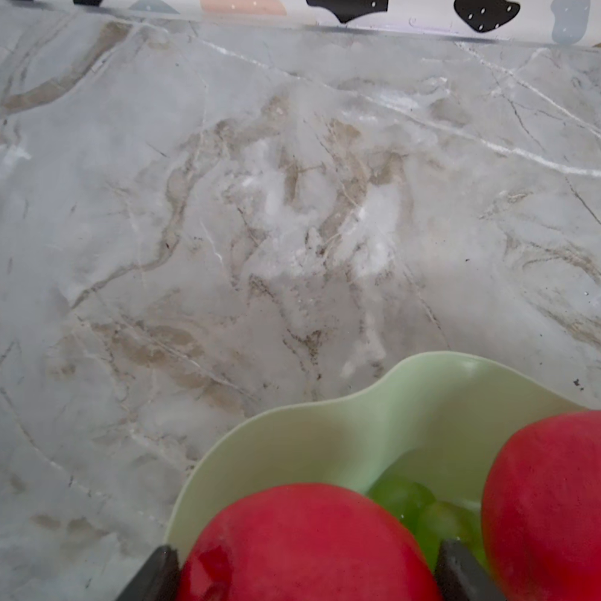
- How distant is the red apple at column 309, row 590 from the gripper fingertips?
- 32 mm
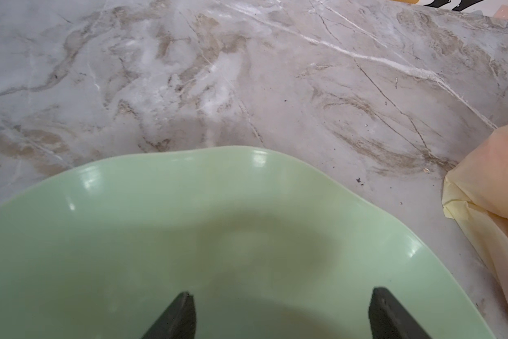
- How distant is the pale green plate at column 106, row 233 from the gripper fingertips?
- 72 mm
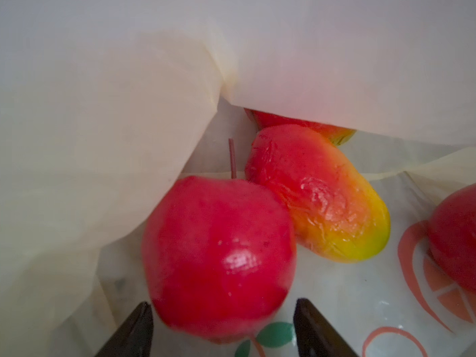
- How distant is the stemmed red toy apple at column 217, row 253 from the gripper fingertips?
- 31 mm
